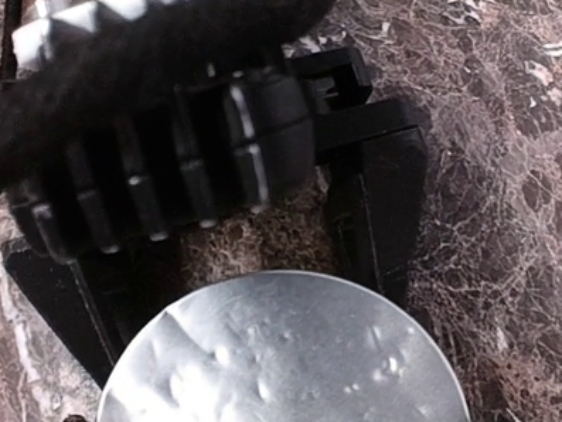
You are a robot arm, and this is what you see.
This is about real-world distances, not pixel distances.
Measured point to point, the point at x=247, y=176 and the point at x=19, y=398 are 167 millimeters apart.
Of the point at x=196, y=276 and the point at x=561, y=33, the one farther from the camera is the point at x=561, y=33.
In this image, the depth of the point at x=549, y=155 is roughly 194 millimeters.
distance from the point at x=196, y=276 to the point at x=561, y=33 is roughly 229 millimeters
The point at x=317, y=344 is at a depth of 101 millimeters.
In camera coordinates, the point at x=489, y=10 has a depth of 233 millimeters.
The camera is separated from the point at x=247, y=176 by 43 millimeters.
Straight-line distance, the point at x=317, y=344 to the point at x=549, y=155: 156 millimeters.
